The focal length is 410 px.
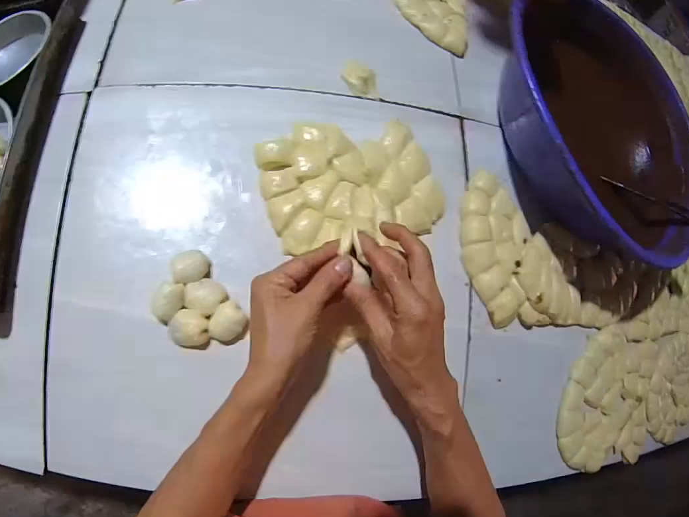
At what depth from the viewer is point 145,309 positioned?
16.06 inches

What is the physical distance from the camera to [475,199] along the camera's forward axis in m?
0.50

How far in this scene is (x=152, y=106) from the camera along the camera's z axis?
44.8 cm

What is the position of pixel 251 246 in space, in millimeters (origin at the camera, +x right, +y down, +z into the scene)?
(-102, -14, 445)

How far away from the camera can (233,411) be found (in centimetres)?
30.7

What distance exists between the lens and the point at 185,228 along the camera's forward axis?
16.88 inches

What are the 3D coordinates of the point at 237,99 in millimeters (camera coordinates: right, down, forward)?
(-128, -203, 475)

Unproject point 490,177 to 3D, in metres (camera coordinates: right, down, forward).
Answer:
(0.198, -0.108, 0.515)

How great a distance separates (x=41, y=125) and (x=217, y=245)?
29.3 cm

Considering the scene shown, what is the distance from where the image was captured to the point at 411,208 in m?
0.47

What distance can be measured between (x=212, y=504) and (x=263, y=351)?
146 millimetres

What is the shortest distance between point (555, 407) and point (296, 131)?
510mm

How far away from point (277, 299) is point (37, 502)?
99.2 cm

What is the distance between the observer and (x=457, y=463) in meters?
0.34

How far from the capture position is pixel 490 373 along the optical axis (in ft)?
1.57

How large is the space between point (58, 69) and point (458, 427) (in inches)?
25.55

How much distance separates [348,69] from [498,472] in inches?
22.57

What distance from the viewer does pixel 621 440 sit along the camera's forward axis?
51.6 centimetres
